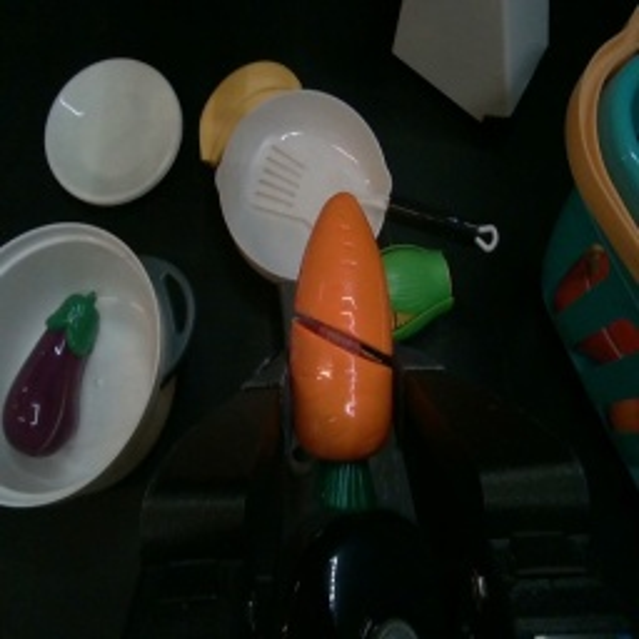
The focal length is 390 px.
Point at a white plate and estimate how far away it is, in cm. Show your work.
Pixel: (113, 131)
Endpoints: (66, 85), (160, 179)
Apparent size = √((160 - 66)² + (179 - 85)²) = 133 px
Actual size ≈ 11.3 cm
Depth = focal length · actual size / apparent size = 390 · 11.3 / 133 = 33.1 cm
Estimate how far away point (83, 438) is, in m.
0.241
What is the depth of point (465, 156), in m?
0.348
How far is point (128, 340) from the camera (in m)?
0.258
